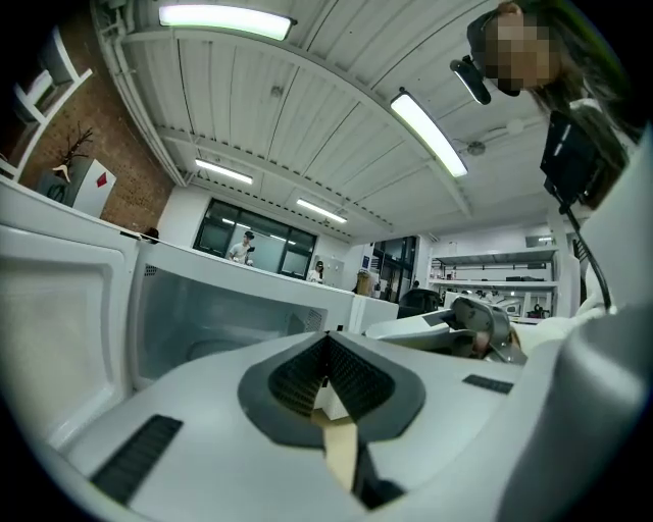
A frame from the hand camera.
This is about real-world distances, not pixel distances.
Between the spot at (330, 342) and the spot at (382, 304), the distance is 0.19 m.
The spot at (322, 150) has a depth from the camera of 2.00 m.
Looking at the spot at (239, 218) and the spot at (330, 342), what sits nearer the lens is the spot at (330, 342).
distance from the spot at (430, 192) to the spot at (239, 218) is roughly 4.31 m
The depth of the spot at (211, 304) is 0.38 m.
